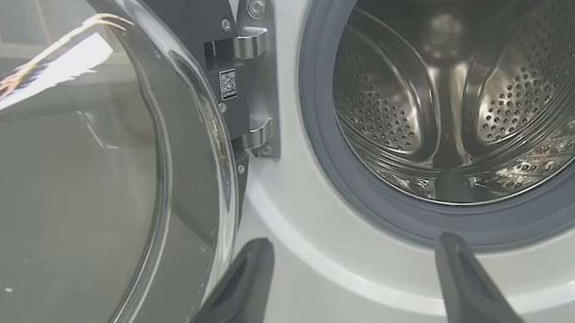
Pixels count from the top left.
[request] Would the spot at (302, 92) be more than 20cm from the camera in this shot?
[A] No
[B] Yes
[reply] [B] Yes
[request] Estimate the camera's range to the spot at (333, 318).
[A] 78.5cm
[B] 134.6cm
[C] 26.7cm
[D] 45.8cm
[reply] [D] 45.8cm
[request] How far off is the spot at (282, 270) from whoever took this picture?
[A] 12.3cm
[B] 81.6cm
[C] 23.1cm
[D] 43.4cm
[reply] [D] 43.4cm
[request] Please compute the straight-line distance between the spot at (486, 10) and the spot at (302, 92).
[A] 75.4cm
[B] 39.5cm
[reply] [B] 39.5cm
[request] how far away is the spot at (486, 10) from the camera in this shot
[A] 57.5cm
[B] 233.6cm
[C] 91.8cm
[D] 146.4cm
[reply] [A] 57.5cm
